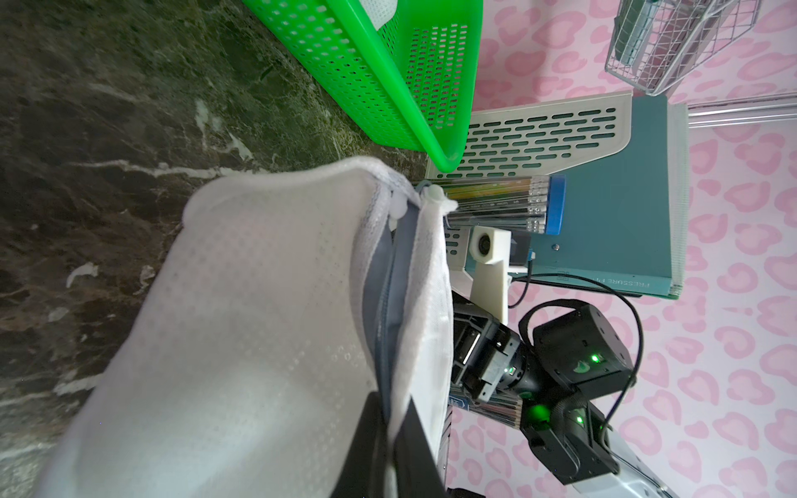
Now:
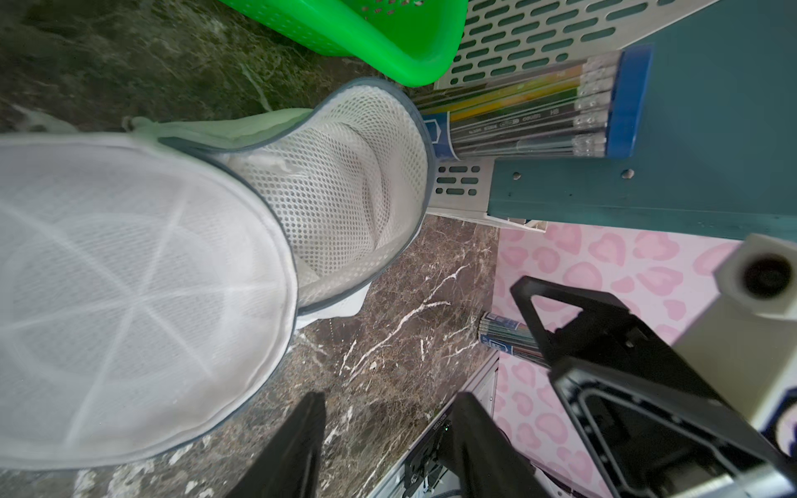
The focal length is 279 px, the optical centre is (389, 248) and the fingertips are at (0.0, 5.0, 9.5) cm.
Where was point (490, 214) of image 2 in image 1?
[466, 269]
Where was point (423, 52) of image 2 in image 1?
[448, 153]
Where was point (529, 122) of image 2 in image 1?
[501, 206]
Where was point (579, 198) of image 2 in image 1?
[528, 260]
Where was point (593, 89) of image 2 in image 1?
[537, 192]
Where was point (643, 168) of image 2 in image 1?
[564, 243]
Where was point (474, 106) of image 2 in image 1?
[464, 192]
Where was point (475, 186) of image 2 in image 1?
[455, 248]
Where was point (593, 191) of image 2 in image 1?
[537, 256]
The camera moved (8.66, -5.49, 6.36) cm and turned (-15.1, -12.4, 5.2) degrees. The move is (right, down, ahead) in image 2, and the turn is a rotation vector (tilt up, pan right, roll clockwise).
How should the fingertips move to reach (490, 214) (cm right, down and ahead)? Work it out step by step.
Same point in image 1: (466, 269)
Lens distortion: small
Corrected for the turn = (466, 269) rotated by (15.1, 12.4, -5.2) degrees = (537, 182)
Disparity in x = 537 - 490 = 47 px
Pixels from centre = 537 - 389 = 148 px
Depth = (focal length * move right - pixels from centre * move ahead) / disparity = (279 * 8.66 - 148 * 6.36) / 47 = (2416.14 - 941.28) / 47 = 1474.86 / 47 = 31.4 cm
Right of the camera ≈ 11.5 cm
Down from the camera ≈ -3.6 cm
Offset = (right, down, depth) - fingertips = (11.5, -3.6, 31.4) - (0.0, 5.0, 9.5) = (11.5, -8.6, 21.9) cm
Is that point where the fingertips would close? no
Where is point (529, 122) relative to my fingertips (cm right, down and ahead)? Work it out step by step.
Same point in image 1: (501, 206)
Lens distortion: small
Corrected for the turn = (501, 206) rotated by (15.1, 12.4, -5.2) degrees = (585, 98)
Disparity in x = 585 - 529 = 56 px
Pixels from centre = 585 - 389 = 196 px
Depth = (focal length * move right - pixels from centre * move ahead) / disparity = (279 * 8.66 - 196 * 6.36) / 56 = (2416.14 - 1246.56) / 56 = 1169.58 / 56 = 20.9 cm
Right of the camera ≈ 10.5 cm
Down from the camera ≈ -8.9 cm
Offset = (right, down, depth) - fingertips = (10.5, -8.9, 20.9) - (0.0, 5.0, 9.5) = (10.5, -13.9, 11.4) cm
Is that point where the fingertips would close? no
